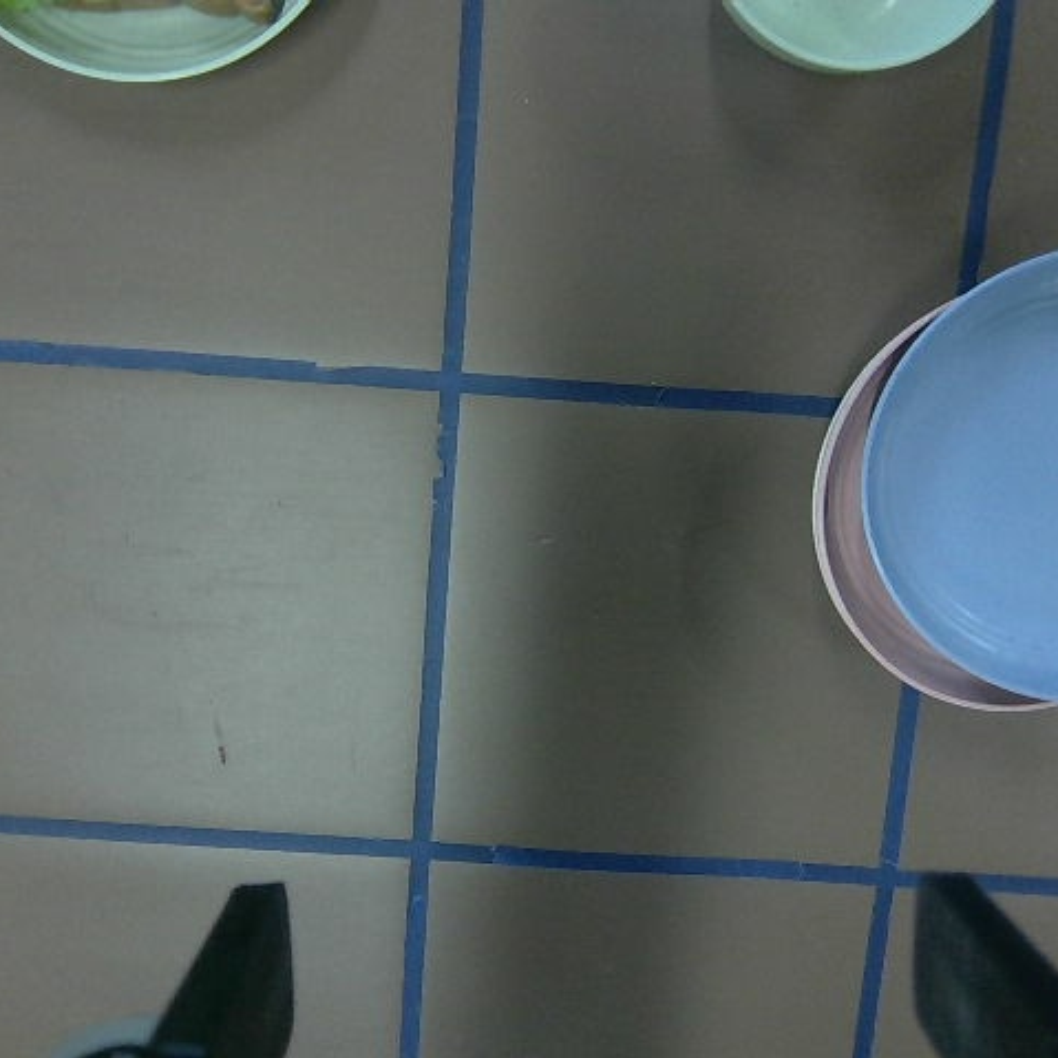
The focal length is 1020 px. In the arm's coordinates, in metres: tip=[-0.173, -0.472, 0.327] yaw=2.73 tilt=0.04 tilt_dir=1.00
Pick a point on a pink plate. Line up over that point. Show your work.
Pink plate: pixel (866, 606)
Going straight down, the gripper lands at: (546, 550)
Offset right in the picture ≈ 0.151 m
Offset up in the picture ≈ -0.026 m
Picture right, in the arm's axes = (cos(yaw), sin(yaw)) = (cos(2.73), sin(2.73)) = (-0.916, 0.400)
Picture up, in the arm's axes = (-sin(yaw), cos(yaw)) = (-0.400, -0.916)
Move = offset right · picture right + offset up · picture up = 0.151 · (-0.916, 0.400) + (-0.026) · (-0.400, -0.916) = (-0.128, 0.084) m
Target = tip + move = (-0.173, -0.472) + (-0.128, 0.084) = (-0.301, -0.388) m
Distance to move = √((-0.128)² + 0.084²) = 0.153 m
Already lined up (within 0.02 m)? 0.153 ≥ 0.02, so no
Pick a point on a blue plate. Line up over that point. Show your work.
Blue plate: pixel (1043, 451)
Going straight down, the gripper lands at: (546, 550)
Offset right in the picture ≈ 0.236 m
Offset up in the picture ≈ 0.046 m
Picture right, in the arm's axes = (cos(yaw), sin(yaw)) = (cos(2.73), sin(2.73)) = (-0.916, 0.400)
Picture up, in the arm's axes = (-sin(yaw), cos(yaw)) = (-0.400, -0.916)
Move = offset right · picture right + offset up · picture up = 0.236 · (-0.916, 0.400) + 0.046 · (-0.400, -0.916) = (-0.235, 0.052) m
Target = tip + move = (-0.173, -0.472) + (-0.235, 0.052) = (-0.408, -0.420) m
Distance to move = √((-0.235)² + 0.052²) = 0.241 m
Already lined up (within 0.02 m)? 0.241 ≥ 0.02, so no
